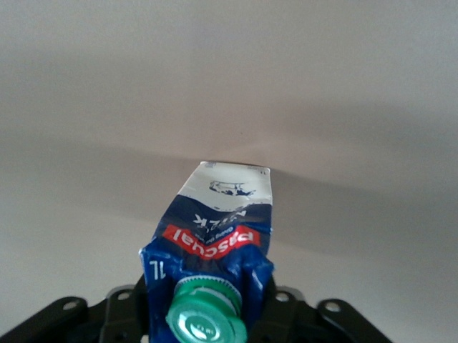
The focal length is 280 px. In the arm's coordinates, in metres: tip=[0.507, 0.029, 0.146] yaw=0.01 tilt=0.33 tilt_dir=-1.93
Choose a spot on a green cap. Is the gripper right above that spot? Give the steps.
Green cap: pixel (208, 317)
Spot straight below the gripper: (235, 173)
Error right in the picture: about 0.008 m, after correcting for the viewing angle (in raw pixels, the point is left of the landing spot)
Error up in the picture: about 0.026 m, after correcting for the viewing angle (in raw pixels, the point is below the landing spot)
Picture right, in the arm's axes = (cos(yaw), sin(yaw)) = (cos(0.01), sin(0.01)) = (1.000, 0.010)
Picture up, in the arm's axes = (-sin(yaw), cos(yaw)) = (-0.010, 1.000)
Move = error right * picture right + error up * picture up = 0.008 * (1.000, 0.010) + 0.026 * (-0.010, 1.000) = (0.008, 0.026) m
Goal = tip + move = (0.507, 0.029) + (0.008, 0.026) = (0.515, 0.055) m
Length of the move = sqrt(0.008^2 + 0.026^2) = 0.027 m
Lined up (within 0.02 m)? 0.027 >= 0.02, so no
